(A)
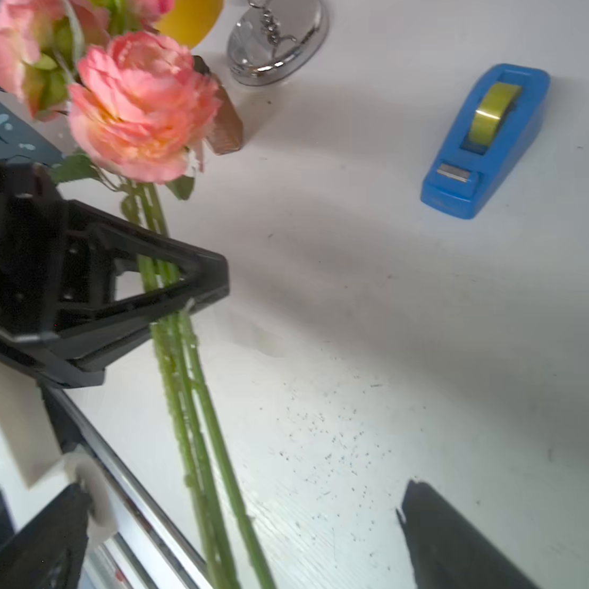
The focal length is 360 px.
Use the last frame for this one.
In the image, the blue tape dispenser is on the right.
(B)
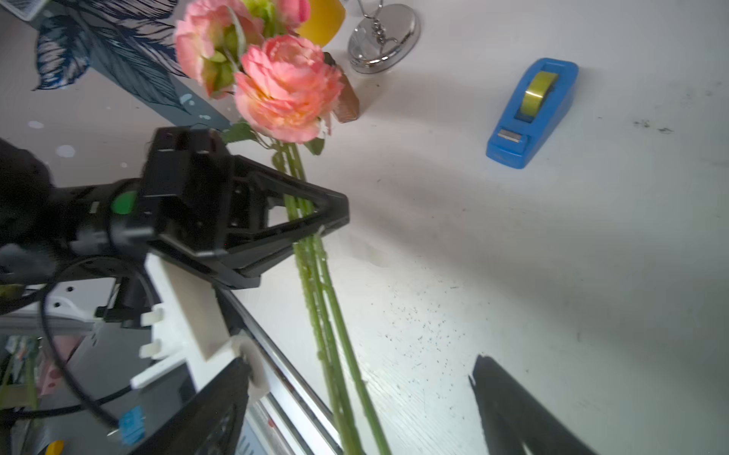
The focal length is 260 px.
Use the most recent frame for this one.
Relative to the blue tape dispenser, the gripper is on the left.
